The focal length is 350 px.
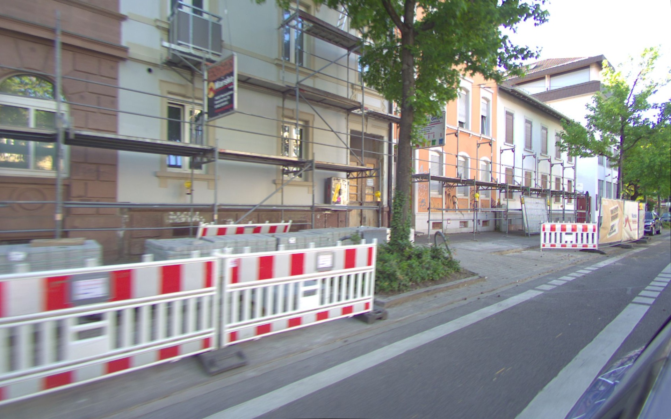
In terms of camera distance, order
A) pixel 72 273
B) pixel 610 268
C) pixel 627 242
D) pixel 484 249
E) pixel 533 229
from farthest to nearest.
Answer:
1. pixel 533 229
2. pixel 627 242
3. pixel 484 249
4. pixel 610 268
5. pixel 72 273

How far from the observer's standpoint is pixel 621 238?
47.0 ft

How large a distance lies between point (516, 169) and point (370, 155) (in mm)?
12329

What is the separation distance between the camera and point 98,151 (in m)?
7.48

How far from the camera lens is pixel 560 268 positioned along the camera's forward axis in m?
9.01

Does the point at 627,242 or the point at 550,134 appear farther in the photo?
the point at 550,134

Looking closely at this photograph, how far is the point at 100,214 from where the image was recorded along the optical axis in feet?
24.7

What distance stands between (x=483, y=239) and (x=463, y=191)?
443 cm

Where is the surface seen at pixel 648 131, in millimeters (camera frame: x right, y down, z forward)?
(16501, -3707, 18026)

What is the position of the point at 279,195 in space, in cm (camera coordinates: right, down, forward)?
(-155, -30, 1042)

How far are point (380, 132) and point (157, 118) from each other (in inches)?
308

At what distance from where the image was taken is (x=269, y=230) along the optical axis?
7.63m

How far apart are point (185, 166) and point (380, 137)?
24.7ft

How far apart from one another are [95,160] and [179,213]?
6.74ft

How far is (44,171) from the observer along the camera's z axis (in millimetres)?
6963

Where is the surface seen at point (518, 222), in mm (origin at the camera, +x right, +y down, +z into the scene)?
(11416, 999, 21111)

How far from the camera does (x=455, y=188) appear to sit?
16.6 meters

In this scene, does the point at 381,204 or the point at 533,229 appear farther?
the point at 533,229

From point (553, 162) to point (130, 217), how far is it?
26796 millimetres

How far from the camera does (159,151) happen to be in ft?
26.0

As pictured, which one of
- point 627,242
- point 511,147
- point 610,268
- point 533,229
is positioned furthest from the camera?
point 511,147

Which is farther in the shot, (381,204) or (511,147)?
(511,147)

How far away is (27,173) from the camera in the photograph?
22.8ft
